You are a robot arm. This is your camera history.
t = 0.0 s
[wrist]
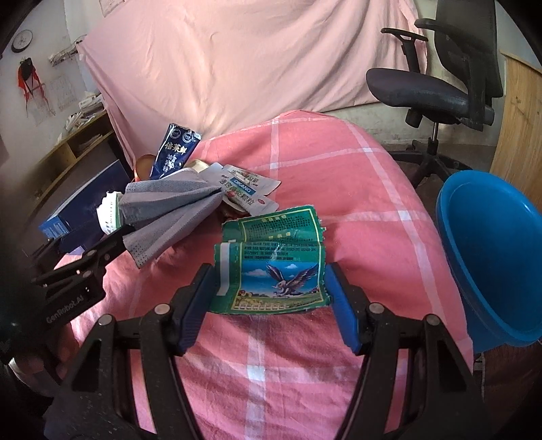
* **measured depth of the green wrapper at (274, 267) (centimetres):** 11.4
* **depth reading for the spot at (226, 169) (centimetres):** 21.7
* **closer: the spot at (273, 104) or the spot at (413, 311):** spot at (413, 311)
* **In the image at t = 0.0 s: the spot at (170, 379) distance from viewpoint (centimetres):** 3.9
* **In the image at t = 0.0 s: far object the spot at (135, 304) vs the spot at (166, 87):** spot at (166, 87)
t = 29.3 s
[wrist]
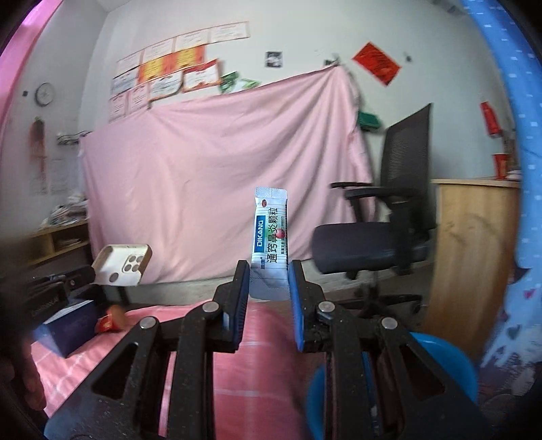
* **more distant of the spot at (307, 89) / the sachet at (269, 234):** spot at (307, 89)
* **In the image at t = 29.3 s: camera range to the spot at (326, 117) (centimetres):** 108.5
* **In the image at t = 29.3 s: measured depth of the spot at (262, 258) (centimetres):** 13.0
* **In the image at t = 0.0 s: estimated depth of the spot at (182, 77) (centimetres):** 87.9
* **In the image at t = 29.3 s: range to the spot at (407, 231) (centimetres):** 48.5
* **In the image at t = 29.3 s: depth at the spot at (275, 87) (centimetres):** 108.2
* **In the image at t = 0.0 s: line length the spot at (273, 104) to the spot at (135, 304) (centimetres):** 107.5
